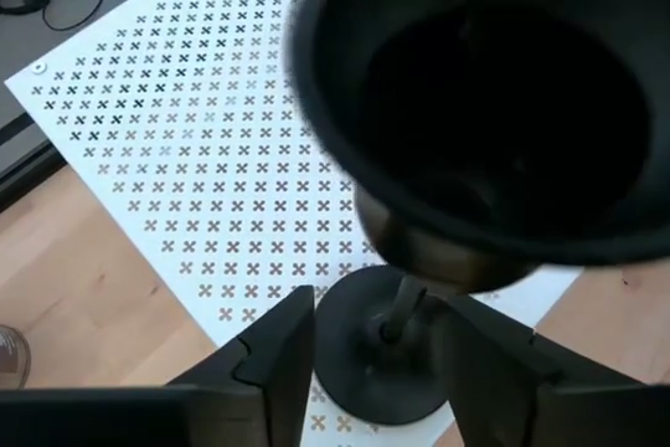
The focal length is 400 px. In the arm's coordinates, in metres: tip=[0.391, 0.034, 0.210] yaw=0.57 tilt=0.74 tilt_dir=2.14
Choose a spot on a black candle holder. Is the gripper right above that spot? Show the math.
Black candle holder: pixel (382, 348)
Where the gripper would land: (354, 332)
Error right in the picture ≈ 0.011 m
Error up in the picture ≈ -0.006 m
Picture right, in the arm's axes = (cos(yaw), sin(yaw)) = (cos(0.57), sin(0.57)) = (0.842, 0.540)
Picture up, in the arm's axes = (-sin(yaw), cos(yaw)) = (-0.540, 0.842)
Move = error right × picture right + error up × picture up = 0.011 × (0.842, 0.540) + (-0.006) × (-0.540, 0.842) = (0.013, 0.001) m
Target = tip + move = (0.391, 0.034) + (0.013, 0.001) = (0.404, 0.035) m
Length of the move = √(0.013² + 0.001²) = 0.013 m
Lined up (within 0.02 m)? 0.013 < 0.02, so yes
